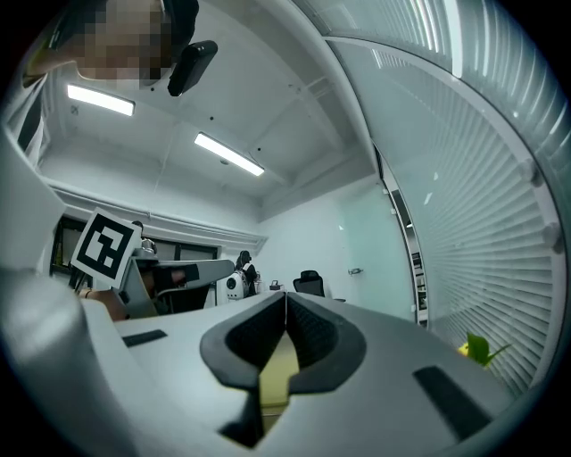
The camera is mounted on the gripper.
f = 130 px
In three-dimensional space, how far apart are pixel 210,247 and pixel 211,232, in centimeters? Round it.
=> 37
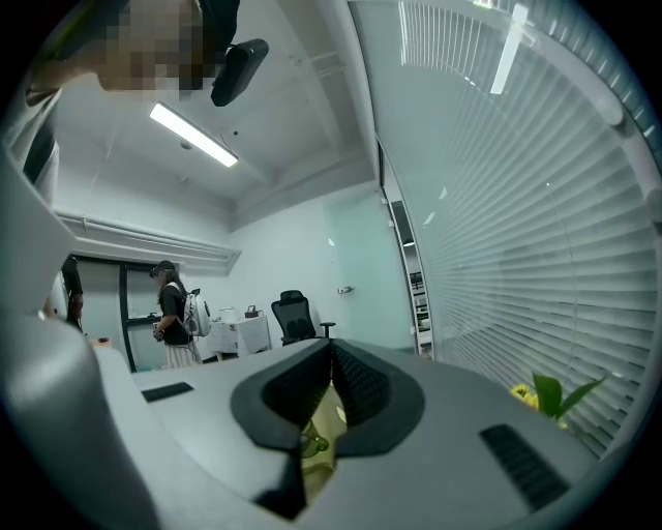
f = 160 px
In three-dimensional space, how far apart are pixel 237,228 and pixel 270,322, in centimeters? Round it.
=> 176
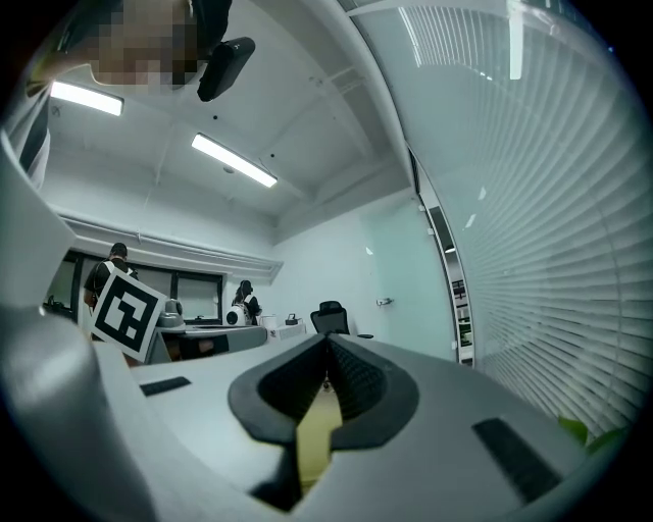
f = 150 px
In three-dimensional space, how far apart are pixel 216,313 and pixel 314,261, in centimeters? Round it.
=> 189
